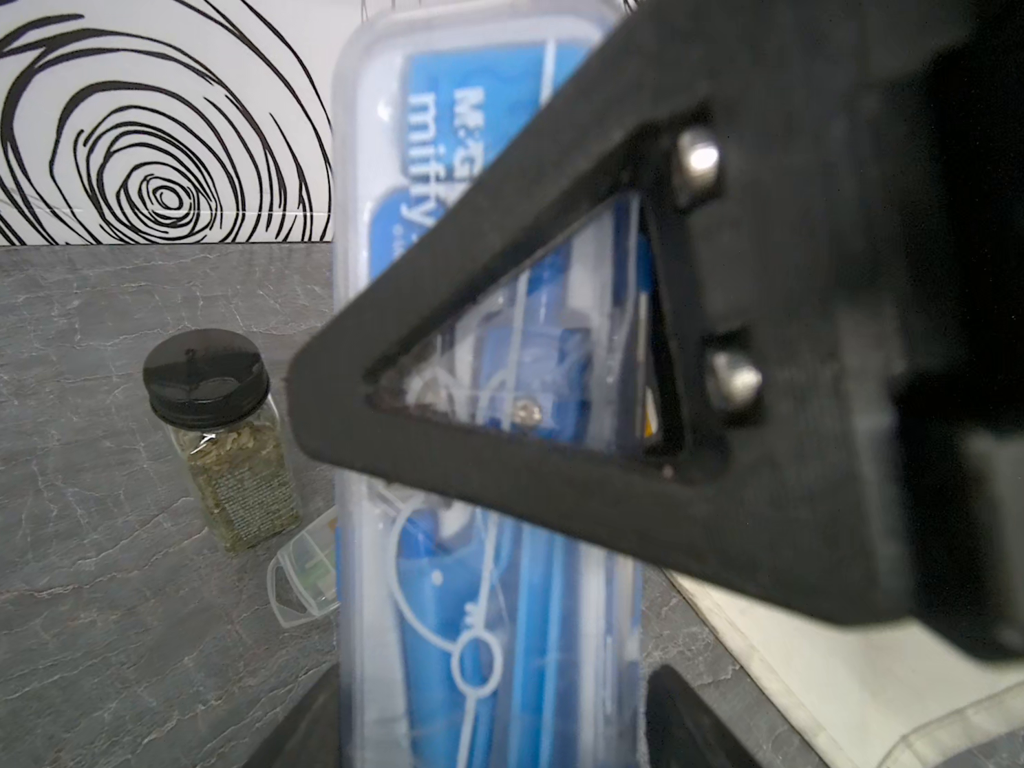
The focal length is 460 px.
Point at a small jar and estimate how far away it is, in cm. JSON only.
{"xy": [206, 376], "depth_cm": 18.0}
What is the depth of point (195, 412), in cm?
17.5
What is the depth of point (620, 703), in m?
0.077
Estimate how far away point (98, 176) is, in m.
0.380
